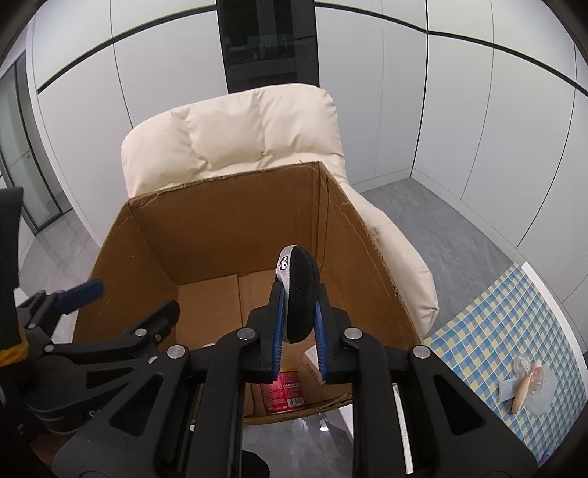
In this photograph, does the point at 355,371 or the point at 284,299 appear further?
the point at 284,299

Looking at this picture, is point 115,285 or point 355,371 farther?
point 115,285

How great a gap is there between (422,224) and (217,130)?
1.09 m

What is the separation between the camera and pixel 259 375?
6.4 centimetres

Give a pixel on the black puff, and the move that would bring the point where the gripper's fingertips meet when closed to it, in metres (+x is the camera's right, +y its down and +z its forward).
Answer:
[300, 294], offset (0.001, -0.006, -0.021)

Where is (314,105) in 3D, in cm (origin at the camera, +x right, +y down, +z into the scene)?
(4.1, -27.6, 44.0)

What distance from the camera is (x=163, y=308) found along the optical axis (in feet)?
0.40

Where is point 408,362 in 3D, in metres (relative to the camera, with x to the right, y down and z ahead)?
(0.040, 0.046, 0.062)

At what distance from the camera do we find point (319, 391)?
0.27m

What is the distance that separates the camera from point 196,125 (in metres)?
0.43

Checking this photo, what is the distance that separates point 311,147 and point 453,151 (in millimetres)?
1081

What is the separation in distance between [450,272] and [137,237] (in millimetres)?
1127

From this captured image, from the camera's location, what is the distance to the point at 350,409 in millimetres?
218

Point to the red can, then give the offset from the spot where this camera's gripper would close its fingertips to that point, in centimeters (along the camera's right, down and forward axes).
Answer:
(285, 392), offset (-1.3, 16.1, 10.0)

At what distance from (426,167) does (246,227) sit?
1.38m

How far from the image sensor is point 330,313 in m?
0.09

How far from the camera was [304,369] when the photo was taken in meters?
0.30

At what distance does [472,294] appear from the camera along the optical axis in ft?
2.47

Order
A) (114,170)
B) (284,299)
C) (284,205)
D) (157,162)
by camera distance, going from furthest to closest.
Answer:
(114,170)
(157,162)
(284,205)
(284,299)
